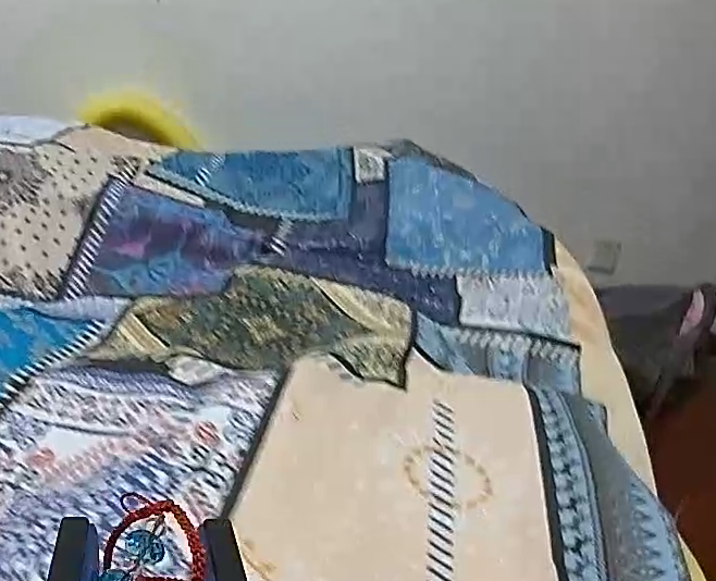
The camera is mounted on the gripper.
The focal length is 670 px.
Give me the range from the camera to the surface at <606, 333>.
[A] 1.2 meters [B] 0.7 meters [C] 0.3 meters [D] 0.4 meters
B

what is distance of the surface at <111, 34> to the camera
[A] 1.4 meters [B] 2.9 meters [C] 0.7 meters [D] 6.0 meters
A

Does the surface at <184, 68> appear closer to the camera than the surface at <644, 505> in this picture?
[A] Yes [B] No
B

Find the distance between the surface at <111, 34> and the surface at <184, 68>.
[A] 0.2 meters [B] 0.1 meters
A

